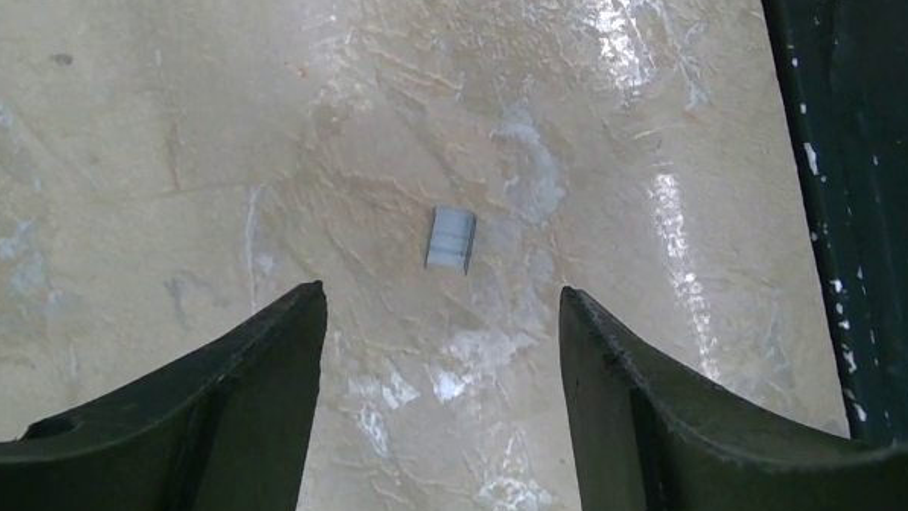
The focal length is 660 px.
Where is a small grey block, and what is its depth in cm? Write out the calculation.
Pixel: (455, 221)
Edge pixels: (446, 267), (456, 208)
Span in the image = sqrt((456 - 446)^2 + (267 - 208)^2) = 60 px
Actual span: about 1.8 cm
Depth = focal length * actual span / span in the image = 660 * 1.8 / 60 = 19.8 cm
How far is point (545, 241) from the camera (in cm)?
19.8
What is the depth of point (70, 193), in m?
0.183
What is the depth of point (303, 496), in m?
0.207
